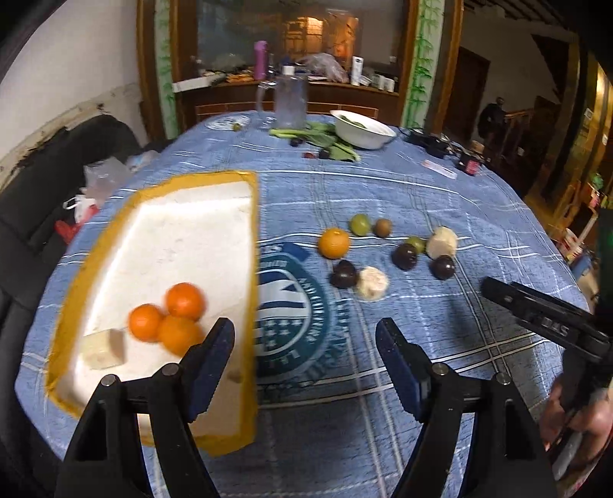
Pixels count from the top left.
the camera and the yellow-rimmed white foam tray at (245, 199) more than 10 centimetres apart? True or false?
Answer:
true
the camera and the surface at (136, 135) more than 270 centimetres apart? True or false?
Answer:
false
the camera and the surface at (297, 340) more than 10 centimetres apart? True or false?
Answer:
true
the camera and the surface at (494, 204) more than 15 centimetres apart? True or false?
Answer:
true
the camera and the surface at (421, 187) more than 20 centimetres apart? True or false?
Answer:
true
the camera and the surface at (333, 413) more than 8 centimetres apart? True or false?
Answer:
true
